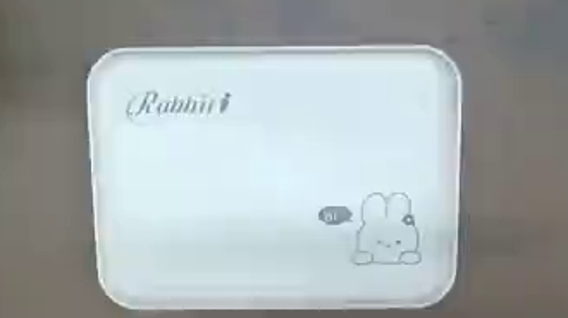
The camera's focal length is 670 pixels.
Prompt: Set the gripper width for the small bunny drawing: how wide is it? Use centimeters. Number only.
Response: 4.7

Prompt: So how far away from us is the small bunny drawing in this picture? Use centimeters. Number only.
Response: 57.4

